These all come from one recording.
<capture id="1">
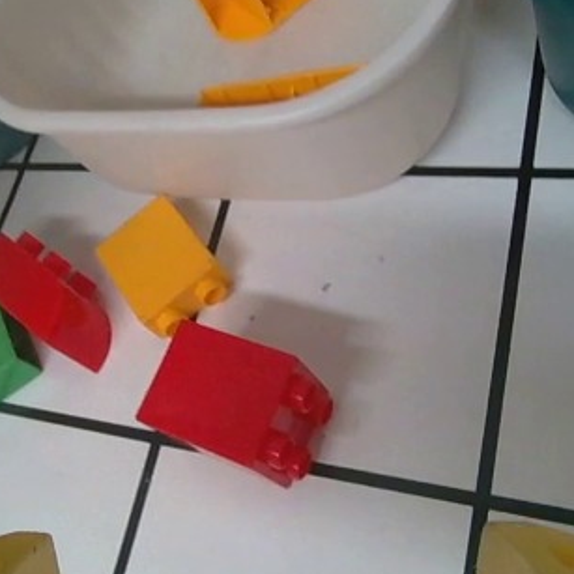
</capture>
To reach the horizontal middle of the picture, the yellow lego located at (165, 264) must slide right.
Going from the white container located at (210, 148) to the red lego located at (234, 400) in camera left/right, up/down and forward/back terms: 0.7 cm right, 7.0 cm down and 1.5 cm back.
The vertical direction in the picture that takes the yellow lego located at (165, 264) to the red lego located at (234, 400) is down.
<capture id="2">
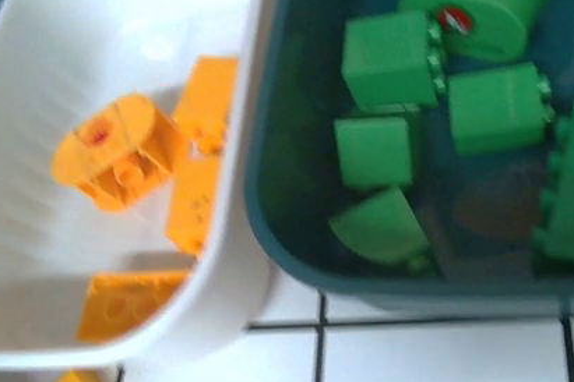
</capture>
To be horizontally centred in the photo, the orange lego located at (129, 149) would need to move right.
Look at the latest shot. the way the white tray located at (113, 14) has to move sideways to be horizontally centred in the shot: right.
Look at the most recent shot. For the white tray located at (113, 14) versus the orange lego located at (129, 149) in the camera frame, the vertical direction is up.
